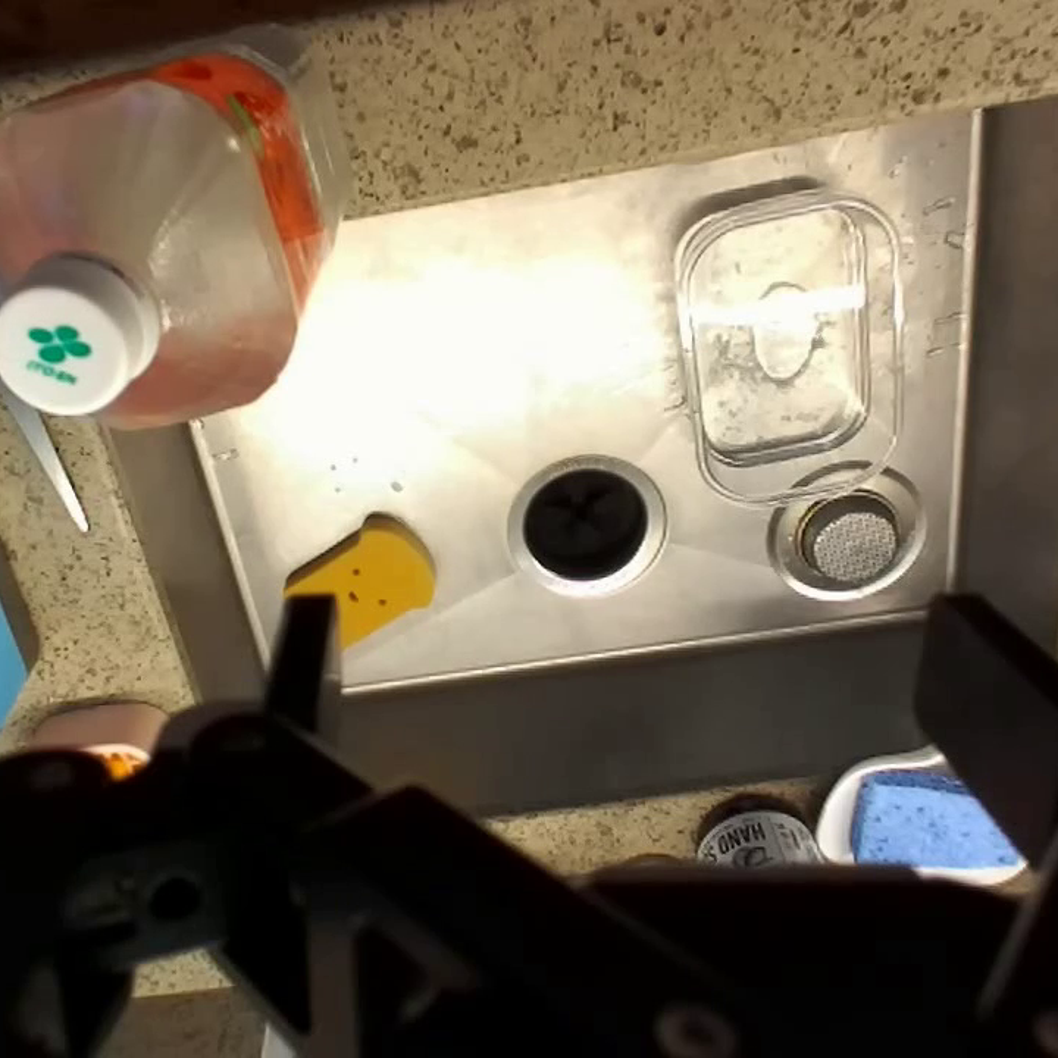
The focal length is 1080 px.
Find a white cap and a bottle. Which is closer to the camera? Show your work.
White cap: pixel (80, 321), depth ≈ 22.5 cm
Bottle: pixel (157, 181), depth ≈ 25.6 cm
Compare the depths: 22.5 < 25.6
Answer: white cap
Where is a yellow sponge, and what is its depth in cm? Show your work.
Location: (373, 570)
Edge pixels: (336, 544), (391, 619)
Size in pixels = sqrt((391 - 336)^2 + (619 - 544)^2) = 93 px
Real size ≈ 6.9 cm
Distance = focal length * real size / size in pixels = 1080 * 6.9 / 93 = 80.1 cm
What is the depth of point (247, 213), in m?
0.27
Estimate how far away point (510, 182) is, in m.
0.51
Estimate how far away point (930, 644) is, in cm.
16.0
